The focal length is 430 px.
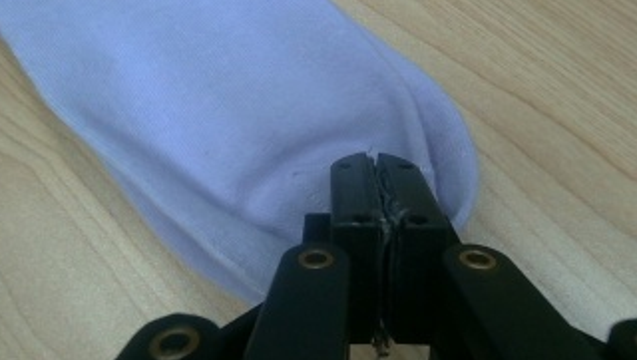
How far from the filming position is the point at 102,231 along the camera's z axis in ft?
0.379

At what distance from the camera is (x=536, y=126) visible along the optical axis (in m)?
0.123

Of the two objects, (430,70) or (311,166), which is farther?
(430,70)

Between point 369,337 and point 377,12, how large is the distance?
10.1cm

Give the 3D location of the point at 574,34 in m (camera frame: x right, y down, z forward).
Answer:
(0.081, -0.046, 0.134)

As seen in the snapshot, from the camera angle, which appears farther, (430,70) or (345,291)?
(430,70)

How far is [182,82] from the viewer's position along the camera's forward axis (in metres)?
0.110

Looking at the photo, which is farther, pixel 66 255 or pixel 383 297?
pixel 66 255

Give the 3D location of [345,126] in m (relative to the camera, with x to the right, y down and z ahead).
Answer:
(0.006, -0.013, 0.103)

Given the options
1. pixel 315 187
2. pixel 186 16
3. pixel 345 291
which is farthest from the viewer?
pixel 186 16

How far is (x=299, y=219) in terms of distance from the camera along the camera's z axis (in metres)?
0.096

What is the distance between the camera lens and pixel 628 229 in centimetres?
11.2

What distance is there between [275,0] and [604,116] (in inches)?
3.96

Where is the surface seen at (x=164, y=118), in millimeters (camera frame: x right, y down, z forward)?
(-37, -15, 105)

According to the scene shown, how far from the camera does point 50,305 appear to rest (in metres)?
0.110

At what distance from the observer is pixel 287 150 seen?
0.101 metres

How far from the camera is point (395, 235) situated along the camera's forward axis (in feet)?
0.257

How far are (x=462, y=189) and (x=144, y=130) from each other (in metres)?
0.079

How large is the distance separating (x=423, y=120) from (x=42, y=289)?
0.104 meters

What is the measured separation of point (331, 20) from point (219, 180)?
52mm

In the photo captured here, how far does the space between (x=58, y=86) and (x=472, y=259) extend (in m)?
0.108

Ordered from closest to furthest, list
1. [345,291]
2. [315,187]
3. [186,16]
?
1. [345,291]
2. [315,187]
3. [186,16]

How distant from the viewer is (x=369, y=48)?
0.108 m
